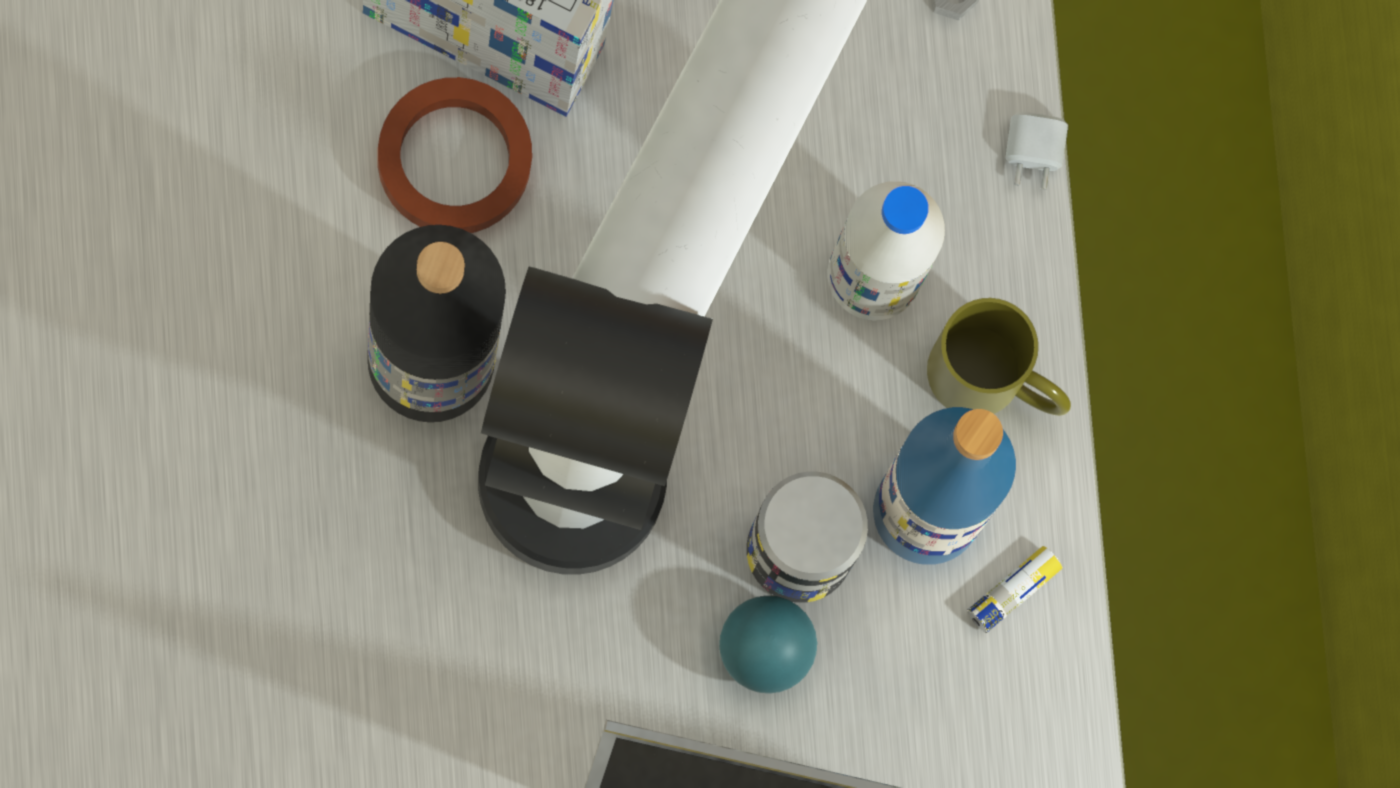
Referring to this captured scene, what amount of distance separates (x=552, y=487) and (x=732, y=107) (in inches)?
20.41

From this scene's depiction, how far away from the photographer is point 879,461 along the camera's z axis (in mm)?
3727

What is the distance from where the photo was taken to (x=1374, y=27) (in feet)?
14.160

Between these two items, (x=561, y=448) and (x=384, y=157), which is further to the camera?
(x=384, y=157)

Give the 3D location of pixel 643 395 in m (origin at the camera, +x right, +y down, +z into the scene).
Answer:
(-0.031, 0.001, 2.948)

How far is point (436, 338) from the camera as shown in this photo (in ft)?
11.377

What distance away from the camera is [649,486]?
3489mm

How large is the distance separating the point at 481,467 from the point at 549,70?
275 mm

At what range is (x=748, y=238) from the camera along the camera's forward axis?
3.750 meters

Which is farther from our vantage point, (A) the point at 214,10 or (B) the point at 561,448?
(A) the point at 214,10

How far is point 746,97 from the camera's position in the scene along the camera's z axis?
3.053 m

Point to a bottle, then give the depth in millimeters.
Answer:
(434,322), 3455 millimeters

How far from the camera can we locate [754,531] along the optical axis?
3.635 m

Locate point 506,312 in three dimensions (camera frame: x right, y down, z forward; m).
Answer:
(-0.134, -0.057, 3.729)

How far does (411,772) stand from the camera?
3.664m

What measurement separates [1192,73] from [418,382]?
1.377m

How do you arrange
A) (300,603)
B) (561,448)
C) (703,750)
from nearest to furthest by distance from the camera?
(561,448), (703,750), (300,603)

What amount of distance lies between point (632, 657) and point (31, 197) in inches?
20.64

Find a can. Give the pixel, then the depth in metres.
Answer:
(806, 536), 3.602 metres
